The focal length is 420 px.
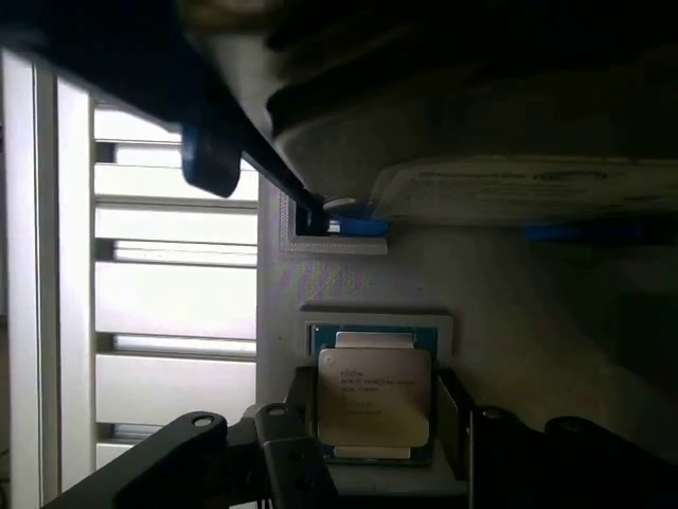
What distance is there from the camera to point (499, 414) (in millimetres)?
105

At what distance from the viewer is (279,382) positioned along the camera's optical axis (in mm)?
166

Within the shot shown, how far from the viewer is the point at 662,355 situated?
0.162 metres

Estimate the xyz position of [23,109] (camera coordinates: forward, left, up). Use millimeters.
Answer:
(167, 127, 61)

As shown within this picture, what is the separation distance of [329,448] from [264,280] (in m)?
0.068

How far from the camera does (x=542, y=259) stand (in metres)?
0.161

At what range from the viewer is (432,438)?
0.154 meters

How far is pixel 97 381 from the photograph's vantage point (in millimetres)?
177

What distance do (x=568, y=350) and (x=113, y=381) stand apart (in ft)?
0.618

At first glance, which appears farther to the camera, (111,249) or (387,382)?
(111,249)

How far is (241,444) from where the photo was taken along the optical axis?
0.098 metres

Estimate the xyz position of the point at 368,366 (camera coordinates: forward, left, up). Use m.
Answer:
(0.151, -0.011, -0.039)

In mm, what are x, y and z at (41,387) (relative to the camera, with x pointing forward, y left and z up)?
(177, 127, -55)

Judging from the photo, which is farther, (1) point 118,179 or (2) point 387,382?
(1) point 118,179

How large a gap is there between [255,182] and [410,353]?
0.295 feet

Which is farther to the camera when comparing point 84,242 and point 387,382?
point 84,242

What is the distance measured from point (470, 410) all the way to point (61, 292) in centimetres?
16.8

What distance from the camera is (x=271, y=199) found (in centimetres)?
16.3

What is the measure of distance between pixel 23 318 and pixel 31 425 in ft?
0.153

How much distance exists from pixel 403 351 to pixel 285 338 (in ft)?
0.153

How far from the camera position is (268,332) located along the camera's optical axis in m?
0.166
